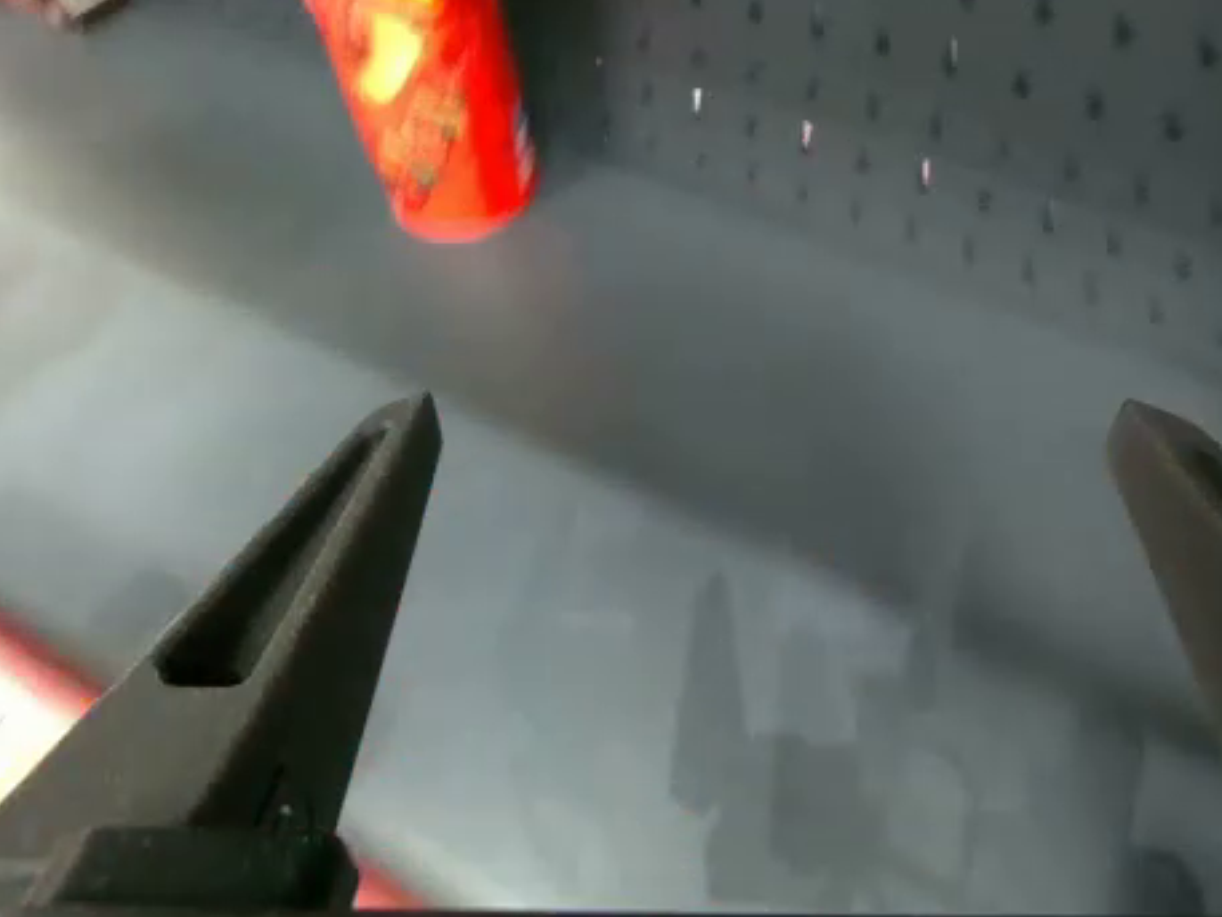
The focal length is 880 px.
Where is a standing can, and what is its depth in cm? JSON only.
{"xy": [423, 102], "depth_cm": 33.2}
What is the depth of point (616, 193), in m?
0.403
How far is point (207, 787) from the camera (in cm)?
6.6
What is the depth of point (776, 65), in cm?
33.9
